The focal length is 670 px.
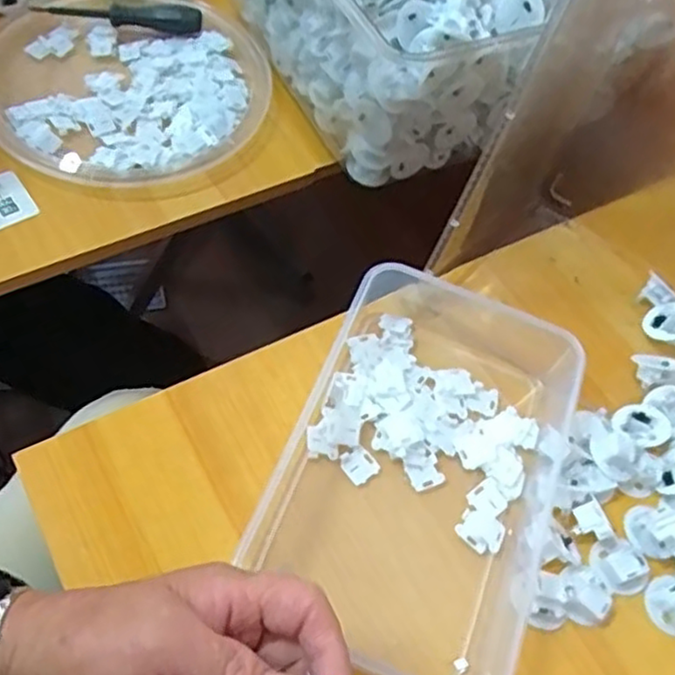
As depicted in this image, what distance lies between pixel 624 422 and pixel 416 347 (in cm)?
14.0

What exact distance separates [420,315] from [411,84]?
0.490 feet

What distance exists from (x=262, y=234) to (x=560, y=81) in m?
0.512

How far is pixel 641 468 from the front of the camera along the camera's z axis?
43.5 centimetres

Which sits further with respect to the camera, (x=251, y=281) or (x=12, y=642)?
(x=251, y=281)

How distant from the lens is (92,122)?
529 mm

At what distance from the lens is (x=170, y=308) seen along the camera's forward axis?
0.995m

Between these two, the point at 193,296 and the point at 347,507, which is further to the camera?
the point at 193,296

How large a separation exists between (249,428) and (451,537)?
138 millimetres

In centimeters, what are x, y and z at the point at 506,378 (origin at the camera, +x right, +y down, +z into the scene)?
(11.5, 2.9, 47.7)

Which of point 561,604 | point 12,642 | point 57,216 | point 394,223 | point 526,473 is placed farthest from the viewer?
point 394,223

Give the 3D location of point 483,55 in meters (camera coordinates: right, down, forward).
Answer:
(0.091, -0.178, 0.449)

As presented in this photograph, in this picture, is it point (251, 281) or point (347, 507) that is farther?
point (251, 281)

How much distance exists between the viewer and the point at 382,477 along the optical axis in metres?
0.415

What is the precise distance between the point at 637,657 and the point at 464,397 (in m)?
0.175

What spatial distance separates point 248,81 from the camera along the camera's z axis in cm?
59.3

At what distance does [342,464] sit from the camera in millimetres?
412

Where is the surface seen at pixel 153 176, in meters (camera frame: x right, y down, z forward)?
(-0.139, -0.121, 0.501)

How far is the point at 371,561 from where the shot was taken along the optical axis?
0.391 meters

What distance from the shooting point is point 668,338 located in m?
0.496

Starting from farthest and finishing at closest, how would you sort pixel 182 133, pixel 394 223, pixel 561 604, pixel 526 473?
pixel 394 223, pixel 182 133, pixel 526 473, pixel 561 604

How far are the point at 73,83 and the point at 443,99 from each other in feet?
0.986

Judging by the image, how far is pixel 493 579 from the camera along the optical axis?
39.0cm
